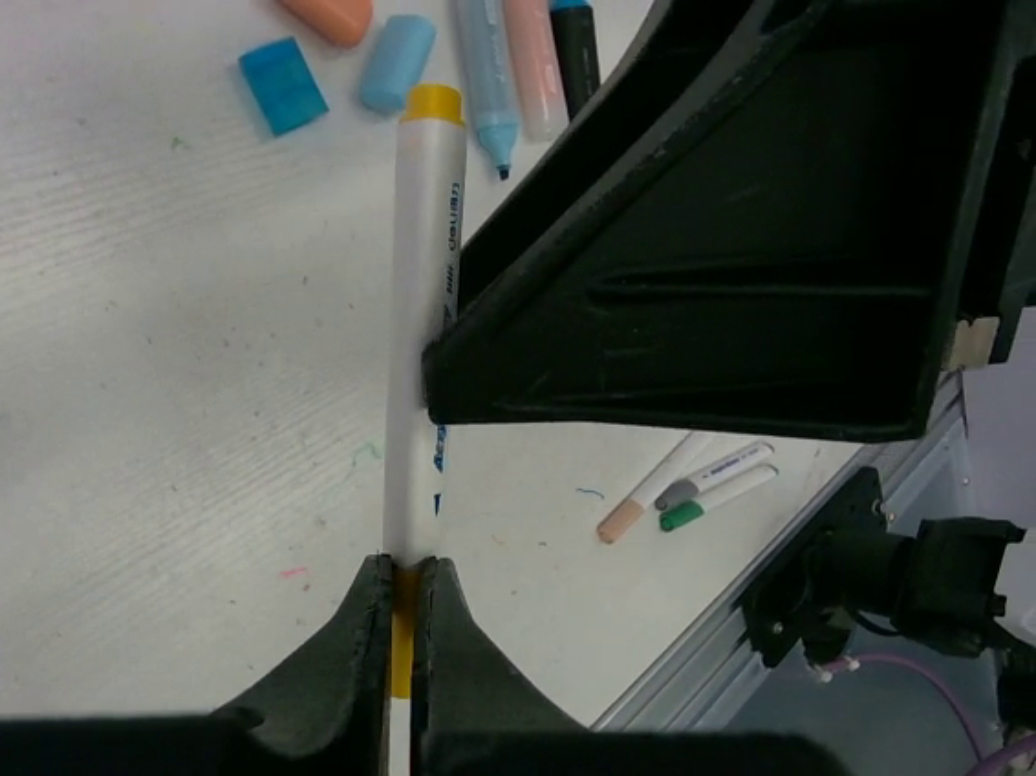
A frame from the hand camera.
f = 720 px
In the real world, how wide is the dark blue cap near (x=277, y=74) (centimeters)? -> Best guess: 2.4 cm.
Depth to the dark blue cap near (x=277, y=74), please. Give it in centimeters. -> 27.7 cm.
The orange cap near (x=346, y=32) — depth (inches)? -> It's about 11.4 in away.
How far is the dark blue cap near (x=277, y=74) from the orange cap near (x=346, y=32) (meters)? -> ~0.036 m
